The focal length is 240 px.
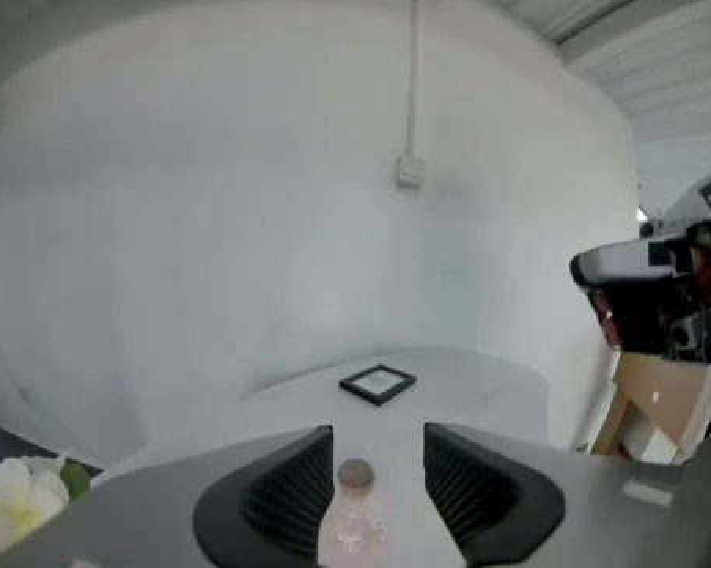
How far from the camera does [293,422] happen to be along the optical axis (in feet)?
1.237

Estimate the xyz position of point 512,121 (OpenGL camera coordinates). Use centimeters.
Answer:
(65.7, 74.2, -82.4)

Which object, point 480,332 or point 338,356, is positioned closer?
point 338,356

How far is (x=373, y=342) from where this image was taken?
2.532 feet

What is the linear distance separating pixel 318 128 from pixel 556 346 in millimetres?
1439

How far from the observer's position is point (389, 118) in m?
0.737

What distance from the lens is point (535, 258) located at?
88.4 cm

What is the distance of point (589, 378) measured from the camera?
105.4 cm

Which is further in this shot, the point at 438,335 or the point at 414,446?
the point at 438,335

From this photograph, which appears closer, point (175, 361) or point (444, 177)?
point (175, 361)

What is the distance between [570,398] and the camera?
3.354ft

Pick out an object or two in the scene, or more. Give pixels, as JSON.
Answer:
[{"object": "bottle", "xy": [351, 516]}]

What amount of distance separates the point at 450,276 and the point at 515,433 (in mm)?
584

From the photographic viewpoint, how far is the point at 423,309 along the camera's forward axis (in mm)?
798

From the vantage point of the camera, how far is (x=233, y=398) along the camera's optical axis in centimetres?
69.9

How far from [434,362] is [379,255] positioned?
37.9cm

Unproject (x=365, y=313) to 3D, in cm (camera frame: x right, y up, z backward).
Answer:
(3.2, -9.6, -76.3)

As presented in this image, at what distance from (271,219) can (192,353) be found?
487mm
